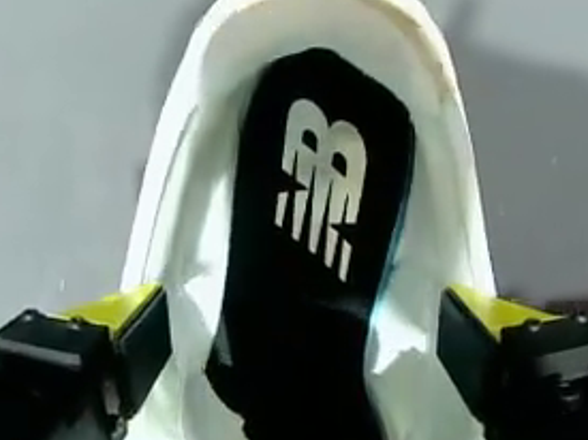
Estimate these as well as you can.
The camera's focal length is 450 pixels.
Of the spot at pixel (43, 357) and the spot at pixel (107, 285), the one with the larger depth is the spot at pixel (107, 285).
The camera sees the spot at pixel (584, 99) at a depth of 180 millimeters.
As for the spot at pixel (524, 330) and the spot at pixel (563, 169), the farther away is the spot at pixel (563, 169).
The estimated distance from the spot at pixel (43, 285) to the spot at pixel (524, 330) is 216 millimeters.
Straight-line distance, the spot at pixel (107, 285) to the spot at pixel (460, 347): 169 millimeters.
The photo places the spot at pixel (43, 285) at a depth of 208 millimeters.
